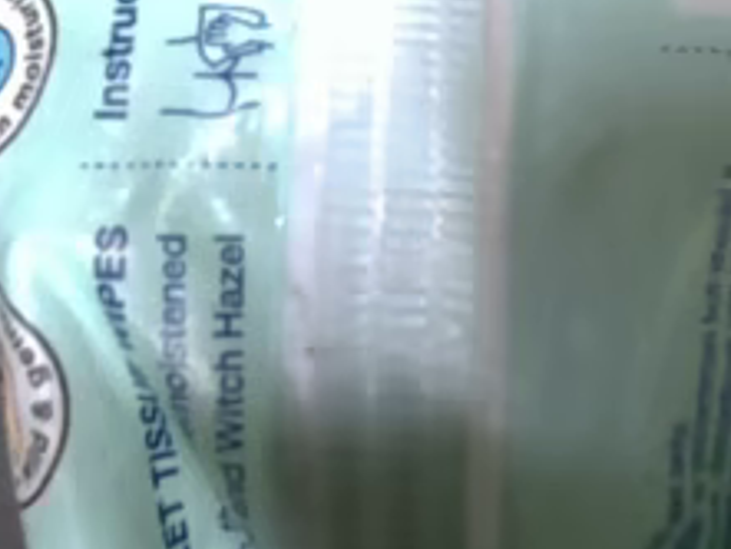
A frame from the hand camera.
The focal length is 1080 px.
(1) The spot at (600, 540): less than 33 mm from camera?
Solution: no
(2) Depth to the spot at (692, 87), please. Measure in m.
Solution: I'd say 0.065 m.
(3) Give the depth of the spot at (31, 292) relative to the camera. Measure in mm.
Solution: That's 66 mm.
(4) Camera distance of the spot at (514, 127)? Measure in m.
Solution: 0.064 m or so.
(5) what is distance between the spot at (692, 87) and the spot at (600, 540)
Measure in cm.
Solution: Estimated: 2.8 cm.
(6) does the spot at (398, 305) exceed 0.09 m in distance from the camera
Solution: no
